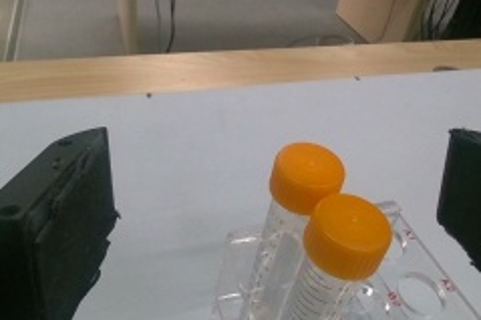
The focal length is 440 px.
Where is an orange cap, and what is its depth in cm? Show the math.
Location: (349, 230)
Endpoints: (309, 218), (383, 255)
Apparent span = √((383 - 309)² + (255 - 218)²) = 83 px
True span ≈ 2.0 cm
Distance from the camera = focal length × true span / apparent span = 440 × 2.0 / 83 = 10.6 cm
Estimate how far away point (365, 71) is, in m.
0.475
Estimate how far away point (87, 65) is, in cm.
42.0
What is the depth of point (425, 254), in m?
0.173
